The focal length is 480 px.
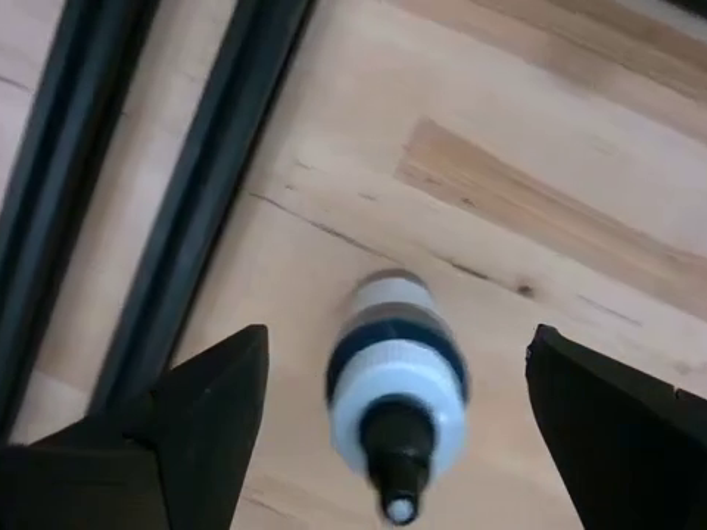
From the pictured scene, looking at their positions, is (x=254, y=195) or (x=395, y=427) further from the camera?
(x=254, y=195)

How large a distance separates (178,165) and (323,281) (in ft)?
0.237

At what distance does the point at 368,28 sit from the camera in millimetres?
186

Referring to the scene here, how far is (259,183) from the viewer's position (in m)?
0.200

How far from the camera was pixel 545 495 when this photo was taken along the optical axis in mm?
197

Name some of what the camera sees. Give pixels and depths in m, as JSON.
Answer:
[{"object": "taller bottle", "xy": [394, 374], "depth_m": 0.092}]

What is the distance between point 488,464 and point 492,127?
5.55 inches

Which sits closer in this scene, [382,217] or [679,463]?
[679,463]

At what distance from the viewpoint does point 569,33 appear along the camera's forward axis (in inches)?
7.04

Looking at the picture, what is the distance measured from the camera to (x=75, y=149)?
18.3 cm

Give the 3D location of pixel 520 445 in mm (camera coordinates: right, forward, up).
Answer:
(71, 199, -76)

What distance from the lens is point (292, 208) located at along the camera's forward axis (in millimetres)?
199

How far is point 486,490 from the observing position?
7.98 inches

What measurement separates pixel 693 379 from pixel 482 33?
158mm

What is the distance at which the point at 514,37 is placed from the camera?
0.181 metres

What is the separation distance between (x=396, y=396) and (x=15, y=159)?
0.590ft

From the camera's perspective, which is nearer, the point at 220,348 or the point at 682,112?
the point at 220,348

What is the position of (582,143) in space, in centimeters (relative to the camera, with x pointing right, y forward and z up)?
(8.9, 18.3, 4.7)
